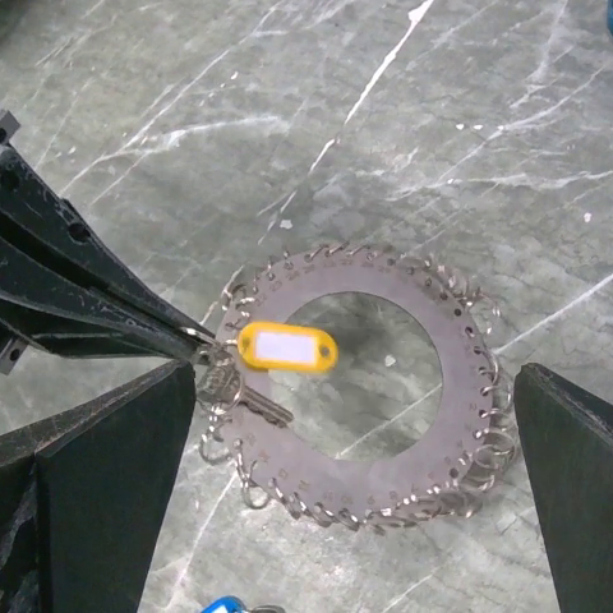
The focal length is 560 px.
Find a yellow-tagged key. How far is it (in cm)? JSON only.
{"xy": [285, 346], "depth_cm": 26.0}
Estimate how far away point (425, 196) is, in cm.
32.6
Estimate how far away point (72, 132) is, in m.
0.431
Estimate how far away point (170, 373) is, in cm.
13.2
